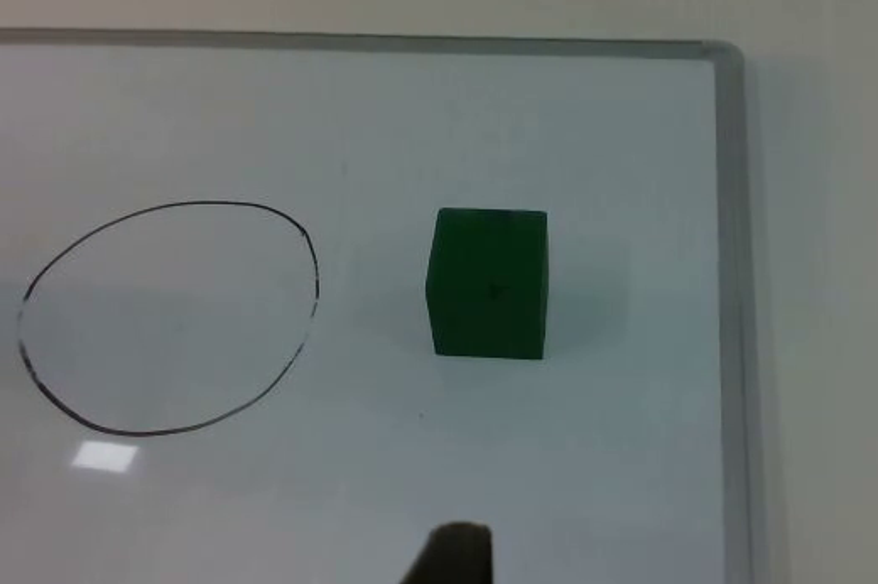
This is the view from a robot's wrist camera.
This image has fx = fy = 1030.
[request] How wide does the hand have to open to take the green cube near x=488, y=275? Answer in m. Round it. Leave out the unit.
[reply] 0.05
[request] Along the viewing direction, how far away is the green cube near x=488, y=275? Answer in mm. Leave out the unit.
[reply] 427
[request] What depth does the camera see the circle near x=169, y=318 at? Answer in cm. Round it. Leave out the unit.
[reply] 49
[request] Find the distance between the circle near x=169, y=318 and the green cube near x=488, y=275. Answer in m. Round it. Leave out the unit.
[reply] 0.17
